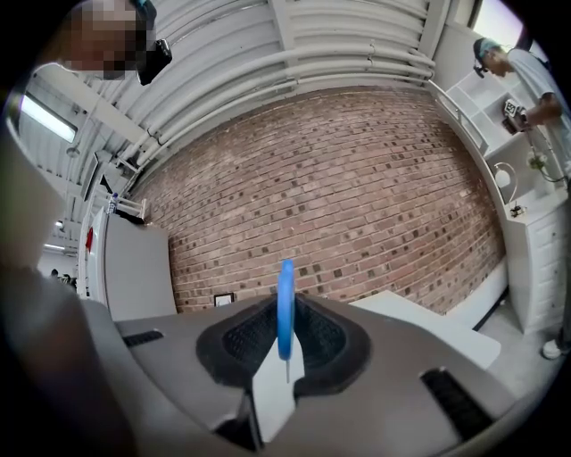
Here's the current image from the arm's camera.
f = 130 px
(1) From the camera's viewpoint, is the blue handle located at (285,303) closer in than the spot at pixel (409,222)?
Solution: Yep
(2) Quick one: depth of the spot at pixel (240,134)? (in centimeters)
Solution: 107.1 centimeters
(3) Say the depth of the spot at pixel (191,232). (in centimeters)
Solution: 94.0 centimeters
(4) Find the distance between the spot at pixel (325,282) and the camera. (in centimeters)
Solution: 69.0 centimeters
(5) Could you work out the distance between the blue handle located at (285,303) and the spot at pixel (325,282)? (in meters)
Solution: 0.681 meters
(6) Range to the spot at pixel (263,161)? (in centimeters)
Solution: 93.8 centimeters
